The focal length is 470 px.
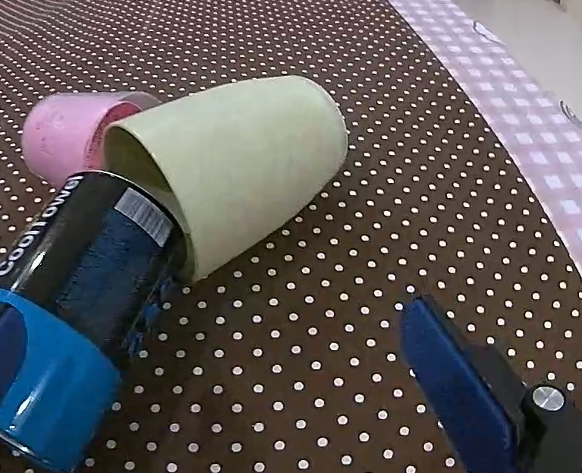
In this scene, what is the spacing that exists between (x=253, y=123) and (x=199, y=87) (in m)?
0.169

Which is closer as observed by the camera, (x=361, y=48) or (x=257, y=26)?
(x=361, y=48)

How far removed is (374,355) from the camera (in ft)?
0.629

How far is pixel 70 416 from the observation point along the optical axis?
12.7 cm

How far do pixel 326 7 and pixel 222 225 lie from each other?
366mm

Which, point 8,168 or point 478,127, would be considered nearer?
point 8,168

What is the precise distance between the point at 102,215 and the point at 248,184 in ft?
0.194

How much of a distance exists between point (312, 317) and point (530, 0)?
11.029 ft

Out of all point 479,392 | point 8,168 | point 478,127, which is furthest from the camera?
point 478,127

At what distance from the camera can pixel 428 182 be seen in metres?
0.266

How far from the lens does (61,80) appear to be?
0.346m

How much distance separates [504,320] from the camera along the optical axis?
203 millimetres

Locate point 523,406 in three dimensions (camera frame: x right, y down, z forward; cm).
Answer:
(4.4, 3.2, 7.5)

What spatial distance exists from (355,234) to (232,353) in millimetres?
89

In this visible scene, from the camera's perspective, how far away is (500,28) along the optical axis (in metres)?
2.200

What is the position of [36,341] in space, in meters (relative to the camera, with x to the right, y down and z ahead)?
(-0.075, 0.034, 0.124)

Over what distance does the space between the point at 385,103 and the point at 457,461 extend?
0.244 m

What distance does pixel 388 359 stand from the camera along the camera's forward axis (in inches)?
7.54

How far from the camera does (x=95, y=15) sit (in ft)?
1.474

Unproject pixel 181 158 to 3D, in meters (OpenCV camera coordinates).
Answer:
(-0.040, -0.029, 0.167)

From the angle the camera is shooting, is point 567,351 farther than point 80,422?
Yes

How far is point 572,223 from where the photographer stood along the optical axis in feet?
0.805

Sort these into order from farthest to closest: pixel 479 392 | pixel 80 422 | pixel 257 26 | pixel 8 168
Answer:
pixel 257 26
pixel 8 168
pixel 80 422
pixel 479 392
